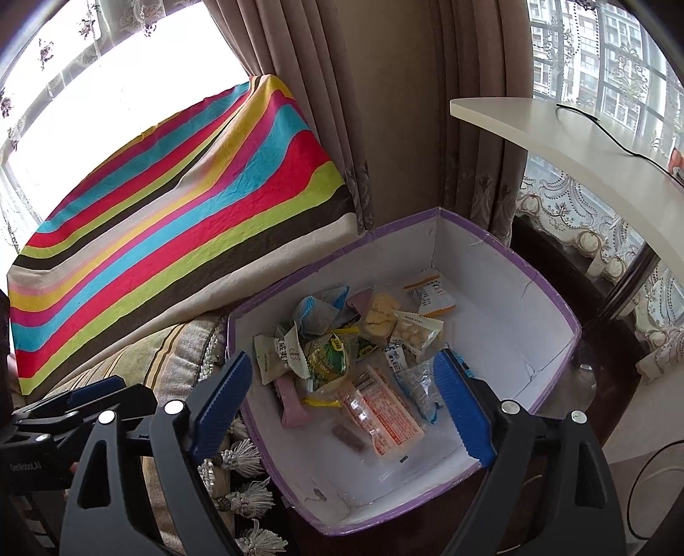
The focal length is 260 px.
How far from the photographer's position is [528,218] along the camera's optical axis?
0.89m

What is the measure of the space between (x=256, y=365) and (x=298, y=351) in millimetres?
55

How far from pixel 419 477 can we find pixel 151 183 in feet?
2.61

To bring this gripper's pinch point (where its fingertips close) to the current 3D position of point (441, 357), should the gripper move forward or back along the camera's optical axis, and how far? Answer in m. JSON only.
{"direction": "back", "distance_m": 0.025}

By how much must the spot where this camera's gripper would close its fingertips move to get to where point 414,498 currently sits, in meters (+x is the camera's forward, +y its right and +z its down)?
(0.014, 0.052, 0.123)

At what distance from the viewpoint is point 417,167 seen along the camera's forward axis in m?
0.81

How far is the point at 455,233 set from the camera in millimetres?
321

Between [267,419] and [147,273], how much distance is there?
27.3 centimetres

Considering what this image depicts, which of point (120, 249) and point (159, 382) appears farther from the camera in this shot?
point (120, 249)

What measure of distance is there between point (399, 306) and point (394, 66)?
2.098 feet

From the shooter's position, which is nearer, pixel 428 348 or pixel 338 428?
pixel 338 428

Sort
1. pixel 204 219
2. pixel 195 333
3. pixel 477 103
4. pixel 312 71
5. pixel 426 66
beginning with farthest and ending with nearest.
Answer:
pixel 426 66 → pixel 312 71 → pixel 204 219 → pixel 477 103 → pixel 195 333

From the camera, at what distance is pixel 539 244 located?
857mm

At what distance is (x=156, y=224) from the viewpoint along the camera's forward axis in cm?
40.2

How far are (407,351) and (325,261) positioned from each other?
14.8 centimetres

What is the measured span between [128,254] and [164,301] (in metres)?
0.22

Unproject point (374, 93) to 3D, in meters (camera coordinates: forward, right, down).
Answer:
(0.555, 0.082, -0.501)

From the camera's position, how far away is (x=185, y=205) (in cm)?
41.5

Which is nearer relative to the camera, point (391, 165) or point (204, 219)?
point (204, 219)

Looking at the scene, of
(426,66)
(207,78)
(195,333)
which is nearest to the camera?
(195,333)

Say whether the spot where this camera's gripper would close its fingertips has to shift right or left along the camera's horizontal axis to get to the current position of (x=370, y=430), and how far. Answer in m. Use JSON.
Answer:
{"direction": "right", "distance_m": 0.027}

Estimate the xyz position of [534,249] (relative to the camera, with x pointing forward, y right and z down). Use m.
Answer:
(0.885, 0.800, -0.148)

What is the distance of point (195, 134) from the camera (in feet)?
1.74

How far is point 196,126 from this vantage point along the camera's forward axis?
0.53 metres

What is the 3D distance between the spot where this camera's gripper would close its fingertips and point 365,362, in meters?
0.20

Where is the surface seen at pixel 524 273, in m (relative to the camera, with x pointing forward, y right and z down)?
(0.248, 0.206, -0.012)

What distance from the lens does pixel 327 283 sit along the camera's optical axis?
0.33 metres
